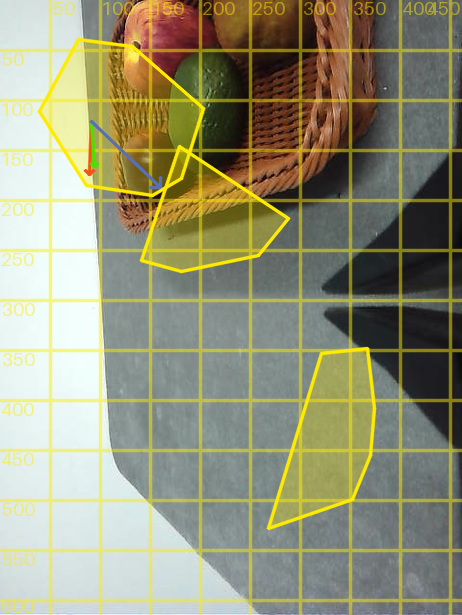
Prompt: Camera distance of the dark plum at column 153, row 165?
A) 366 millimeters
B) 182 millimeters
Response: A

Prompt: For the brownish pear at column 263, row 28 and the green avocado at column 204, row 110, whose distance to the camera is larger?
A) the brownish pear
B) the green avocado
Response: B

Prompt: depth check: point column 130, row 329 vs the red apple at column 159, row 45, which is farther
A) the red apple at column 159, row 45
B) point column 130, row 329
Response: B

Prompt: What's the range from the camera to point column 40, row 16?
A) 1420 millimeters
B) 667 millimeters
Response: B

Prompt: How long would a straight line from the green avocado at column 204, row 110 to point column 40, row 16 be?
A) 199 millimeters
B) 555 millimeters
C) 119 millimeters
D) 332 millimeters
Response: B

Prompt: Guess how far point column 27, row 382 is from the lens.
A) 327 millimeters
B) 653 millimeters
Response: B

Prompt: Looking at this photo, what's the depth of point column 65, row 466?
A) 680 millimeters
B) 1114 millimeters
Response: A

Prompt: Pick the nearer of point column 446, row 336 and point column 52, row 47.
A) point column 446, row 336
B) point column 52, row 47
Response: A

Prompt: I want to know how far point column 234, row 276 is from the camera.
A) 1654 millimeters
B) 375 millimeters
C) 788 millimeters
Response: B

